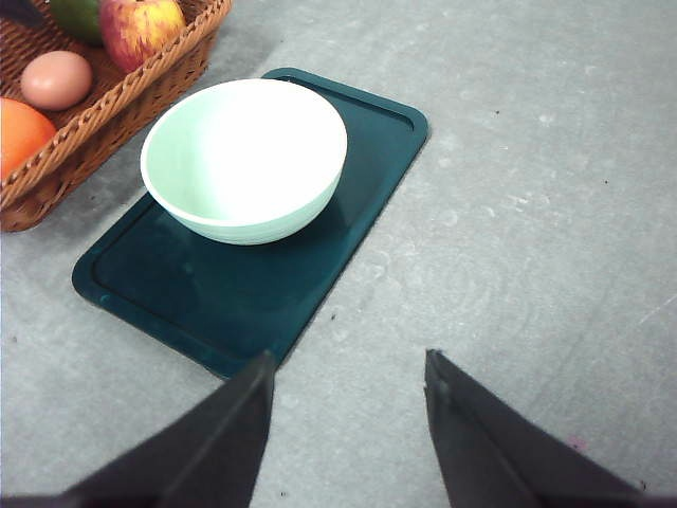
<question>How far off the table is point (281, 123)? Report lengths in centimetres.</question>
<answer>4.2 cm</answer>
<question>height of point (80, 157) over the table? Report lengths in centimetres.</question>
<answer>2.7 cm</answer>
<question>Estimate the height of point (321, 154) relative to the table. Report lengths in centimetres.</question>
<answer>4.3 cm</answer>
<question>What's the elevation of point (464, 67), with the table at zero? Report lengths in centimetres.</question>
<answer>0.0 cm</answer>
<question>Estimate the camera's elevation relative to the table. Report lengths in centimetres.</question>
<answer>28.7 cm</answer>
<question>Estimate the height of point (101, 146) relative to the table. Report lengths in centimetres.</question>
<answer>1.9 cm</answer>
